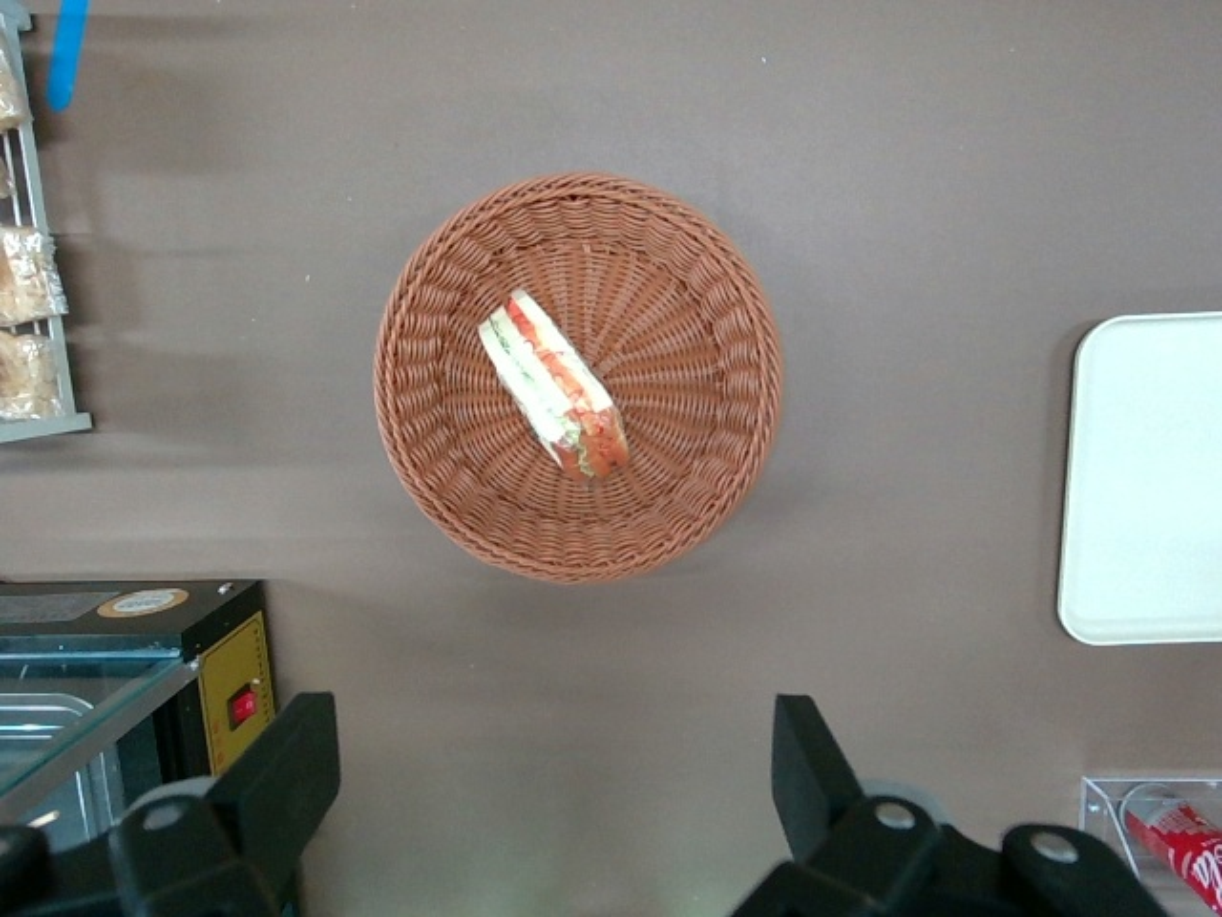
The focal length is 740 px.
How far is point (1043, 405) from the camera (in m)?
0.579
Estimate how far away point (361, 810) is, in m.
0.663
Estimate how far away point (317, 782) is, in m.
0.140
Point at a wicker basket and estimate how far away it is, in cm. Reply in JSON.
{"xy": [646, 287], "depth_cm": 55.9}
